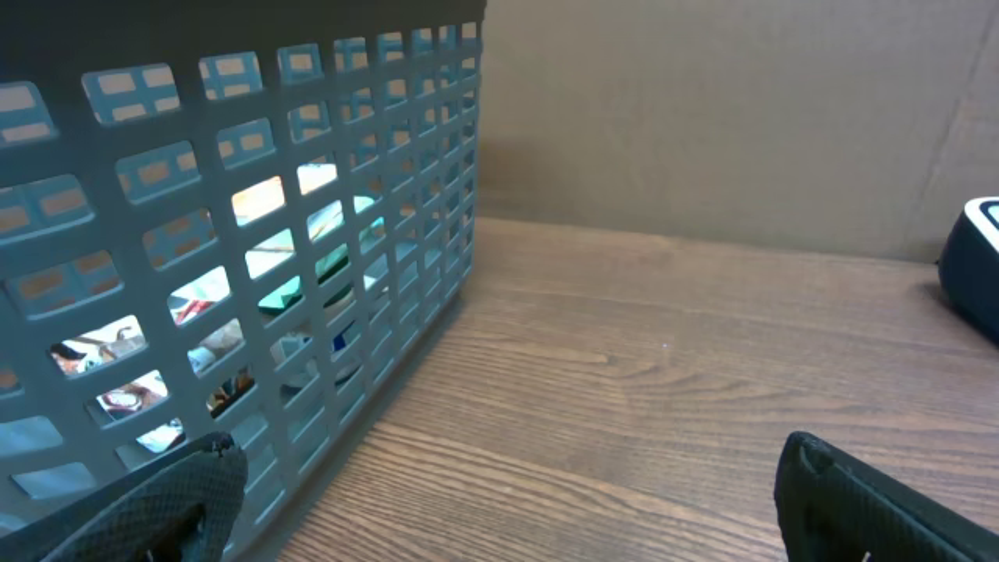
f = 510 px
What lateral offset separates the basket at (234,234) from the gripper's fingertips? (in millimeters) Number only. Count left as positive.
101
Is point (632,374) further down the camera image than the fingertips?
no
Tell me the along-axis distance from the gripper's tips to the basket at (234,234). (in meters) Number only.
0.108
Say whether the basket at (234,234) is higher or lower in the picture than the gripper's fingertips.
higher
